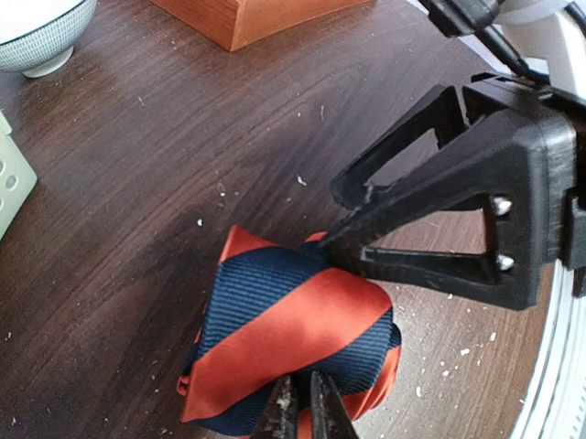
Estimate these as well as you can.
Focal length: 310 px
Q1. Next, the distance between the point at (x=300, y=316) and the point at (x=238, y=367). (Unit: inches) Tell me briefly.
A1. 1.0 inches

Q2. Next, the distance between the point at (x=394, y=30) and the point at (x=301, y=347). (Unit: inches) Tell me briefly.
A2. 14.3 inches

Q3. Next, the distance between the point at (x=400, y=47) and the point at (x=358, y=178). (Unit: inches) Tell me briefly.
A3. 9.6 inches

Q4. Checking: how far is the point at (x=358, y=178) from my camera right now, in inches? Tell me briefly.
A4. Close to 5.7 inches.

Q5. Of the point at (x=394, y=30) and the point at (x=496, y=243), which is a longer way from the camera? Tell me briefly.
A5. The point at (x=394, y=30) is deeper.

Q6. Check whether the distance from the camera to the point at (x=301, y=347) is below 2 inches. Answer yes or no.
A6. no

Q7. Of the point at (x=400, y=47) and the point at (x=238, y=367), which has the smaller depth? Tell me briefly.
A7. It's the point at (x=238, y=367).

